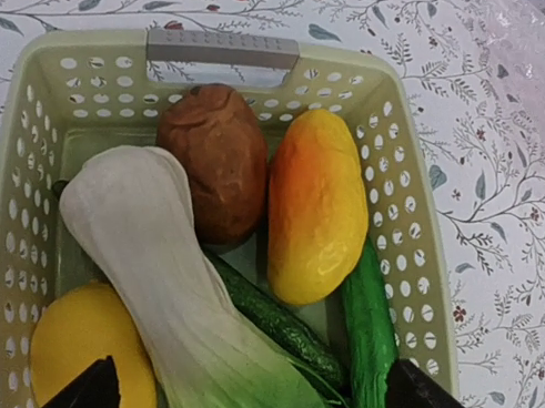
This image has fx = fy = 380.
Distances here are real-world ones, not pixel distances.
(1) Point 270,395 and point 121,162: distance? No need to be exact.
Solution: Around 12 centimetres.
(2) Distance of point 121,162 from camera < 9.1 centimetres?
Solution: Nope.
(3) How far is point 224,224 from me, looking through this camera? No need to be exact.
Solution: Around 19 centimetres.
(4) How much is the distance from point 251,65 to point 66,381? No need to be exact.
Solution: Around 18 centimetres.
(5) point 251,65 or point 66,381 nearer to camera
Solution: Point 66,381.
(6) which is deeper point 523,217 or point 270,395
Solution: Point 523,217.
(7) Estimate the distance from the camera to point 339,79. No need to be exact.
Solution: Around 21 centimetres.
